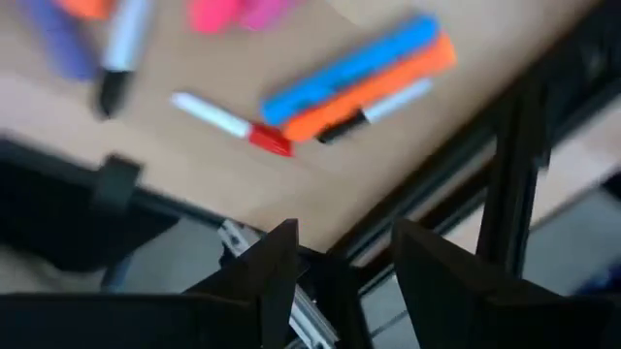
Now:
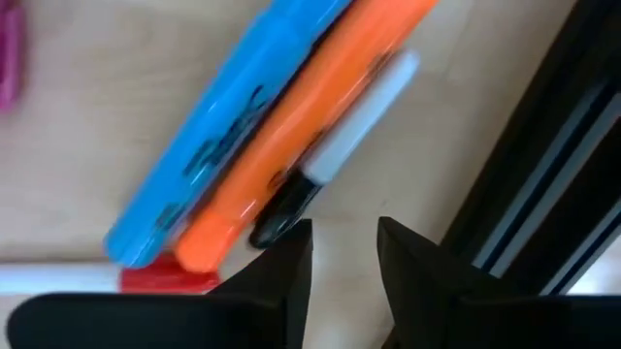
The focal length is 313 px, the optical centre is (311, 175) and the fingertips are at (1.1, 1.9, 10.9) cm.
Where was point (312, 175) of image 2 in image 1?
[368, 116]
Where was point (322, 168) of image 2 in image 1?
[374, 113]
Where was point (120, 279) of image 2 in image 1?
[250, 131]
